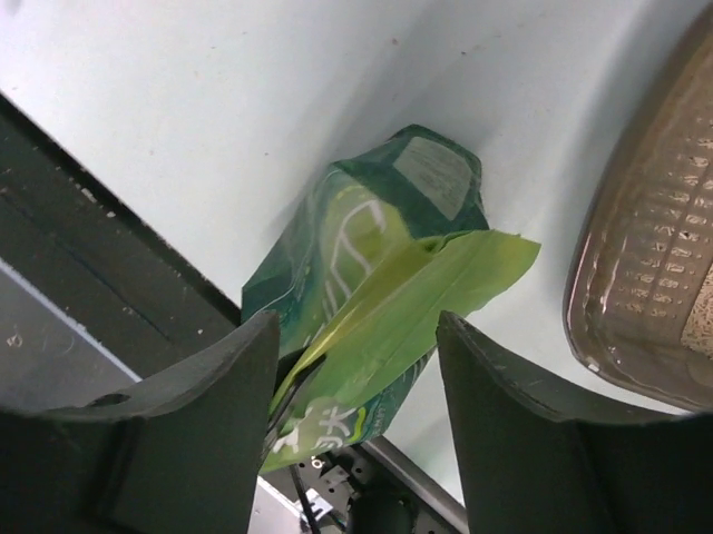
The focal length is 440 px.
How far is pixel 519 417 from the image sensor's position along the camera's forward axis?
0.236ft

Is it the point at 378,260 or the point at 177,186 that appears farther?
the point at 177,186

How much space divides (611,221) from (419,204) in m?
0.13

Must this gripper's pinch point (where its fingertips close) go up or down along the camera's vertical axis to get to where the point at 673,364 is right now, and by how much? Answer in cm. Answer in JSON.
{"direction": "down", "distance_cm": 4.2}

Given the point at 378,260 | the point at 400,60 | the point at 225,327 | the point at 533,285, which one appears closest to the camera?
the point at 378,260

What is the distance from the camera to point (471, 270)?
18.5 cm

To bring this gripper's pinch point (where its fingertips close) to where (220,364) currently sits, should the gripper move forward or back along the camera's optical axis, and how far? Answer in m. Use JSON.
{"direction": "back", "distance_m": 0.054}

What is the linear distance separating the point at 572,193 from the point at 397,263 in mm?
213

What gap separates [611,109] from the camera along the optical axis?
297 millimetres

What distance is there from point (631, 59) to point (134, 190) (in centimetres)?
39.1

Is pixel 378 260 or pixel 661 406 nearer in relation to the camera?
pixel 378 260

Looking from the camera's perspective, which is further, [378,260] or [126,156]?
[126,156]

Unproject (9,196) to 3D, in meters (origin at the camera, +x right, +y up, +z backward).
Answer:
(-0.317, 0.066, -0.388)

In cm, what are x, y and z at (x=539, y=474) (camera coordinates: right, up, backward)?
(2.7, -3.1, -6.4)

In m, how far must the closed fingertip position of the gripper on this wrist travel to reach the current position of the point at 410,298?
0.04

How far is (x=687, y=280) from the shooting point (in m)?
0.26

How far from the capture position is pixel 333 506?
444 millimetres

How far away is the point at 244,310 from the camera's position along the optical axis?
0.29 m

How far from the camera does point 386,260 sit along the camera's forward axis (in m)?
0.17

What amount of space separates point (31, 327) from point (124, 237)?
15.6cm

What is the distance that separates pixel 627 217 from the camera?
0.826 ft

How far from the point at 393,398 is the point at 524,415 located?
195 millimetres

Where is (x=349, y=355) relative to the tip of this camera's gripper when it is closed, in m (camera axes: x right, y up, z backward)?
(-0.004, -0.019, -0.033)

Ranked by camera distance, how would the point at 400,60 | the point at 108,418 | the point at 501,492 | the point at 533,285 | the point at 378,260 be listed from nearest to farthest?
the point at 108,418 < the point at 501,492 < the point at 378,260 < the point at 400,60 < the point at 533,285

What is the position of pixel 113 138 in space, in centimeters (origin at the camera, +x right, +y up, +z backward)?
(-20.7, 11.0, -36.0)

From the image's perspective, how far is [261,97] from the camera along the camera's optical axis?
0.33 meters

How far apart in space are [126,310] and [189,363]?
0.36m
